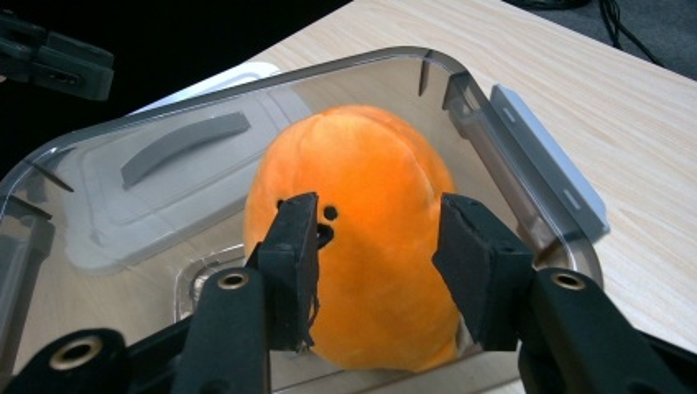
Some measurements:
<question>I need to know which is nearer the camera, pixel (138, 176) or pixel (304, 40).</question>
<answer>The nearer one is pixel (138, 176).</answer>
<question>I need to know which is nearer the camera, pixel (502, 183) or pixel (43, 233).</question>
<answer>The nearer one is pixel (502, 183).</answer>
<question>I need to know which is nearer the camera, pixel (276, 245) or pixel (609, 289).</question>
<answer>The nearer one is pixel (276, 245).</answer>
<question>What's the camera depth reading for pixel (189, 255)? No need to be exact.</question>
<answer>285 millimetres from the camera.</answer>
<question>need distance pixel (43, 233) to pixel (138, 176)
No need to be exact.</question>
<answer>Roughly 55 millimetres.</answer>
